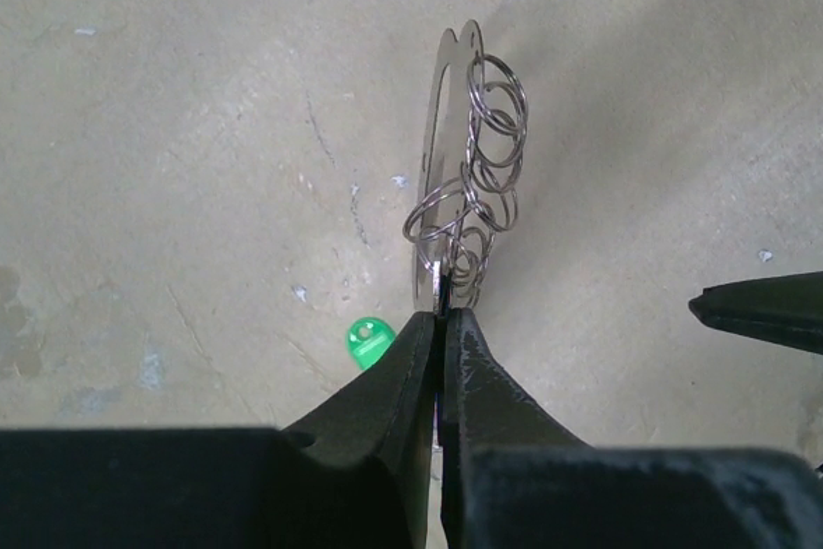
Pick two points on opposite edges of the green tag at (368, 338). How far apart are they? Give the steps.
Physical span ≈ 2.2 cm
Opposite edges: (352, 355), (384, 322)
Span in the image = √((384 − 352)² + (355 − 322)²) = 46 px
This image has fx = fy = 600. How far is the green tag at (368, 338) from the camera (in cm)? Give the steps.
Distance = focal length × physical span / span in the image = 600 × 2.2 / 46 = 28.7 cm
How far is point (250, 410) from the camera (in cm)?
29.1
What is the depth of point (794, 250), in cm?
26.3
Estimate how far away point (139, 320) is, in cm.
28.7
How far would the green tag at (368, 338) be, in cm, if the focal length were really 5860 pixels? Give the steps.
Distance = focal length × physical span / span in the image = 5860 × 2.2 / 46 = 280.3 cm
